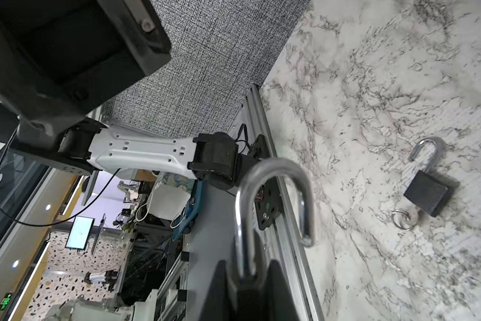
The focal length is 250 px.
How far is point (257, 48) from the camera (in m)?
0.68
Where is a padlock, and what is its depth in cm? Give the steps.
Location: (428, 191)
Opposite edges: (425, 212), (436, 137)
Size in pixels = sqrt((436 - 425)^2 + (212 - 137)^2) = 76 px
Actual size: about 6.7 cm
Depth = focal length * actual size / size in pixels = 250 * 6.7 / 76 = 22.0 cm
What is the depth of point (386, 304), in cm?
23.3
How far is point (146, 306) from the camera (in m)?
0.87
